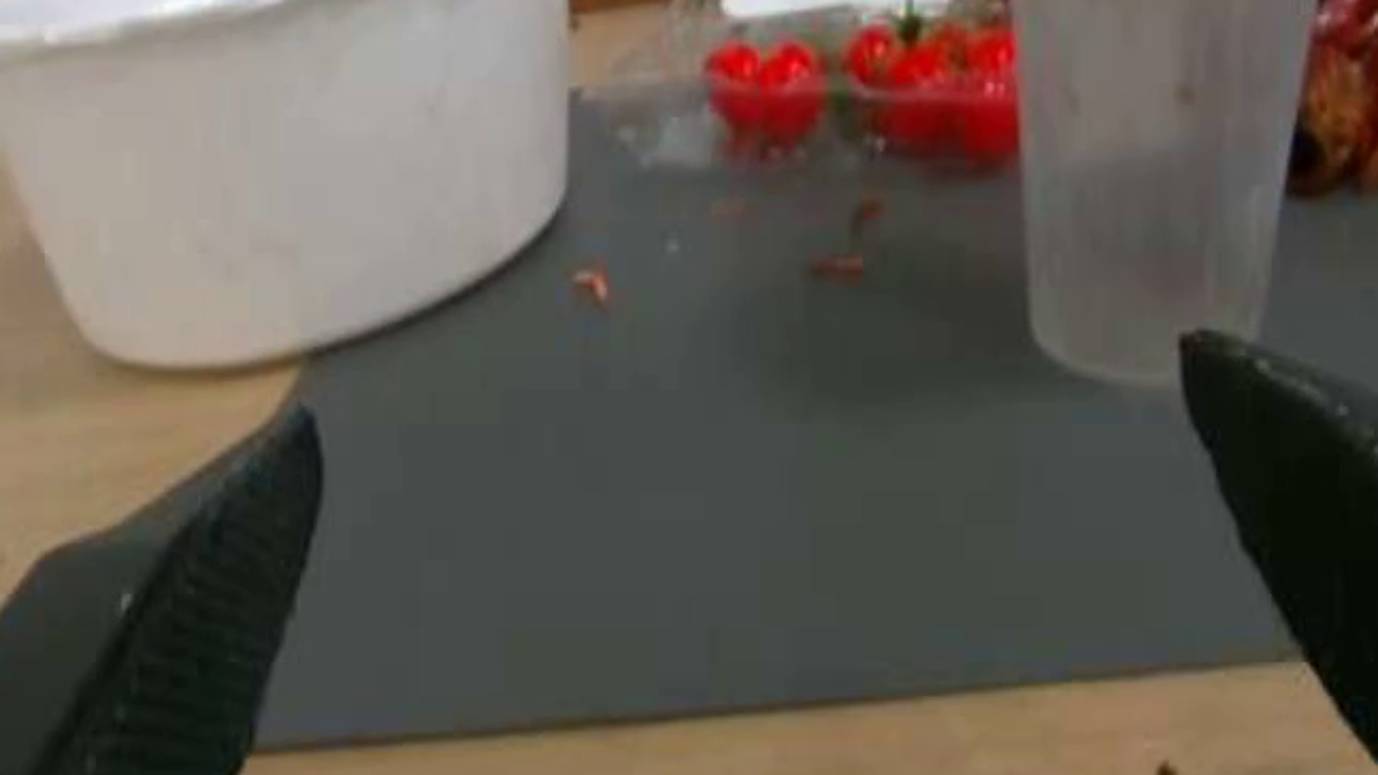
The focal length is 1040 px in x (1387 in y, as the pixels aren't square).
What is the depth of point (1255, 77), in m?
0.233
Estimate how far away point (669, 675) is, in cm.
21.1
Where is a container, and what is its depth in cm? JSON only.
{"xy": [277, 126], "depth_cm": 30.8}
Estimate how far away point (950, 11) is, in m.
0.474
